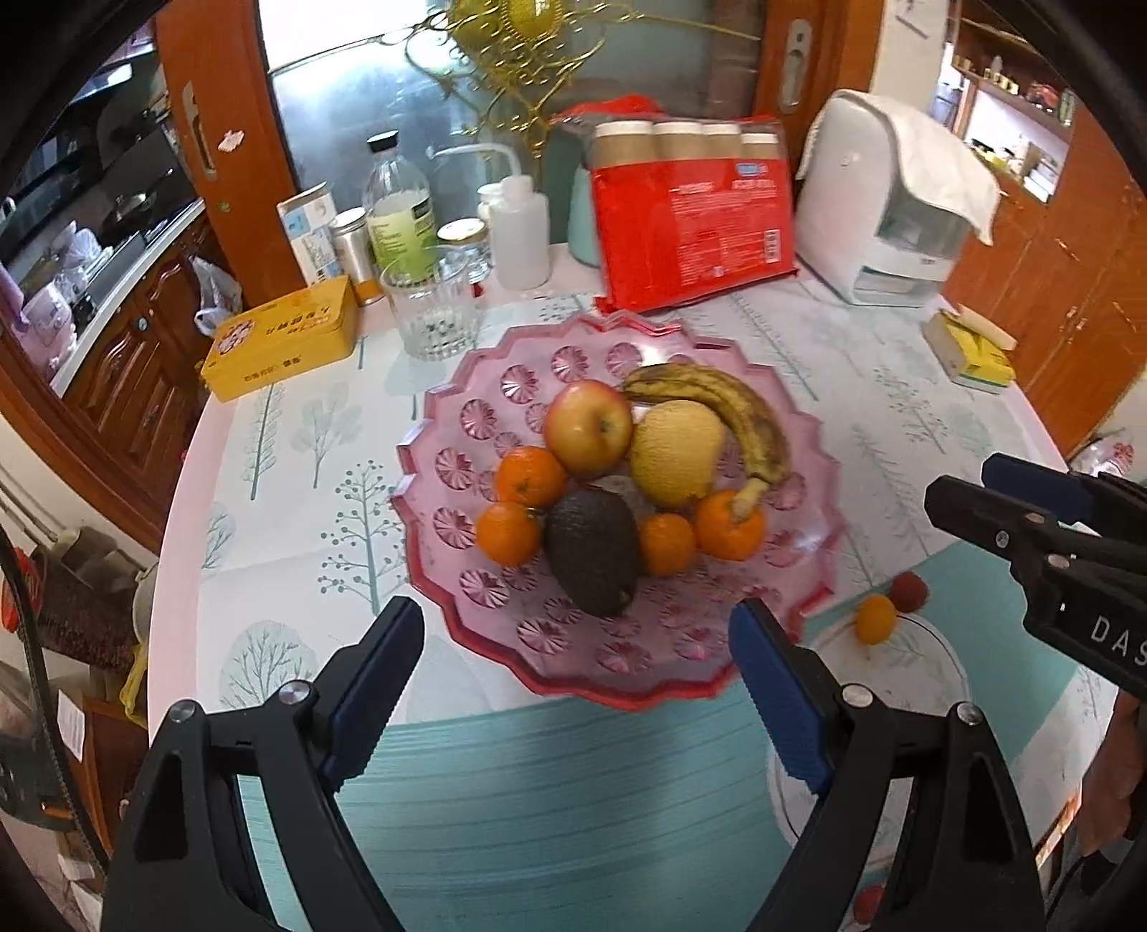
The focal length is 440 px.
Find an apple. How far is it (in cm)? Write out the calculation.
Location: (588, 429)
Opposite edges: (558, 460), (623, 394)
Size in pixels = sqrt((623 - 558)**2 + (460 - 394)**2) = 93 px
Actual size ~ 6.2 cm
Depth = focal length * actual size / size in pixels = 440 * 6.2 / 93 = 29.3 cm
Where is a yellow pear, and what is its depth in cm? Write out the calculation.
Location: (676, 461)
Opposite edges: (658, 508), (691, 401)
Size in pixels = sqrt((691 - 658)**2 + (508 - 401)**2) = 112 px
Actual size ~ 7.2 cm
Depth = focal length * actual size / size in pixels = 440 * 7.2 / 112 = 28.3 cm
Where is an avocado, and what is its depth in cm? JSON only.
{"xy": [593, 550], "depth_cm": 23.6}
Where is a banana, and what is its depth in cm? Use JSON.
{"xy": [725, 413], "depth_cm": 28.2}
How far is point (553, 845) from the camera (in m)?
0.20
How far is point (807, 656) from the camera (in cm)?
8.2
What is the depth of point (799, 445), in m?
0.27
